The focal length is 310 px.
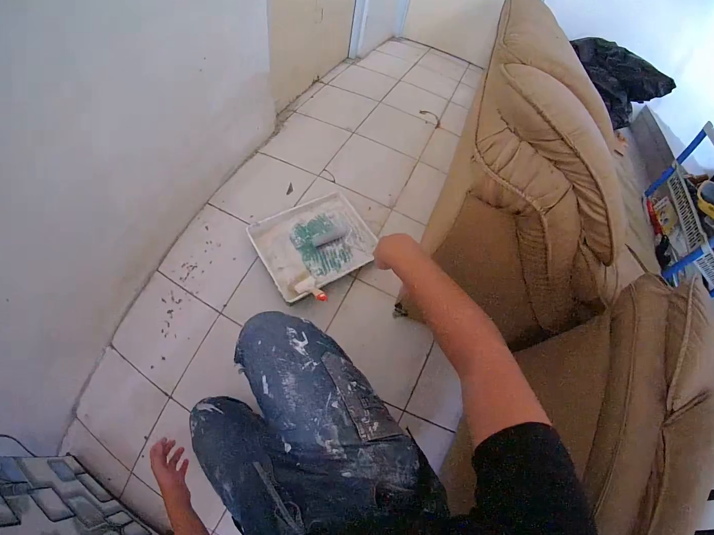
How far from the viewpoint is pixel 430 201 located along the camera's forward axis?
115.7 cm

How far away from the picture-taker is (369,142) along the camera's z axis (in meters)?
1.262

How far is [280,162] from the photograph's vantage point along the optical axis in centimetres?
115.4

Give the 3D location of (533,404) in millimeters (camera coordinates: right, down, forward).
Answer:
(184, 141, 264)

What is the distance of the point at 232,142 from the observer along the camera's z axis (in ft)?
3.241

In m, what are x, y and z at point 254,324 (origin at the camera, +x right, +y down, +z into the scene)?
(-0.169, 0.095, 0.493)

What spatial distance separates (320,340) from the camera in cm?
51.1

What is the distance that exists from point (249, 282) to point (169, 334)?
30.6cm

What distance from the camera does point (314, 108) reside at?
1341 millimetres

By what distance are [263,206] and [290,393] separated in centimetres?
76.3

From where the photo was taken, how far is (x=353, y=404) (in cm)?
43.8

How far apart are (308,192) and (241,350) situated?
28.81 inches

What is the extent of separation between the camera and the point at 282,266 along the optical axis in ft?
3.098

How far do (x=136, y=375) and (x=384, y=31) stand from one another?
236.4 centimetres

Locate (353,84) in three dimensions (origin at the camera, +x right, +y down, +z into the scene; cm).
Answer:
(-1.1, -99.3, 148.3)

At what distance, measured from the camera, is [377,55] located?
5.543ft

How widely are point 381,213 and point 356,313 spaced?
374 mm
